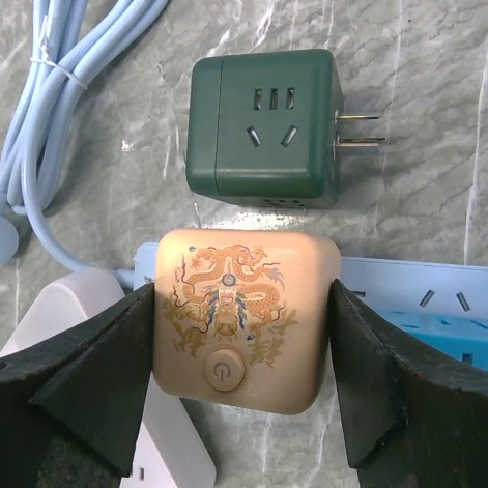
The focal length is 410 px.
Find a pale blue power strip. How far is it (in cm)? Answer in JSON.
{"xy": [467, 311], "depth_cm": 16.3}
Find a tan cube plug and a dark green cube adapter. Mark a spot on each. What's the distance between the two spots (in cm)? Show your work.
Tan cube plug: at (241, 295), depth: about 12.7 cm
Dark green cube adapter: at (266, 111), depth: about 15.4 cm
Difference across the image: about 6.7 cm
Depth difference = 15.4 - 12.7 = 2.7 cm
Distance = sqrt(difference across the image^2 + depth difference^2) = sqrt(6.7^2 + 2.7^2) = 7.2 cm
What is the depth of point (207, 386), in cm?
12.9
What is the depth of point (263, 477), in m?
0.213
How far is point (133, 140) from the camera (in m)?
0.236
